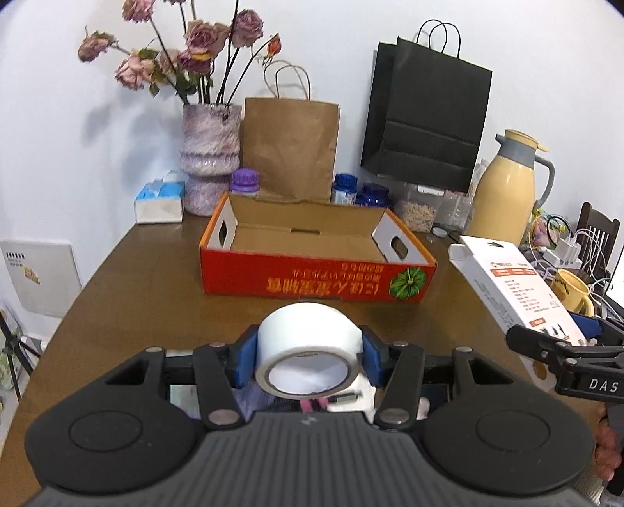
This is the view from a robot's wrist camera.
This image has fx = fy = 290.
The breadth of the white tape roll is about 44 mm.
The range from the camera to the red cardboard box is 546 mm.
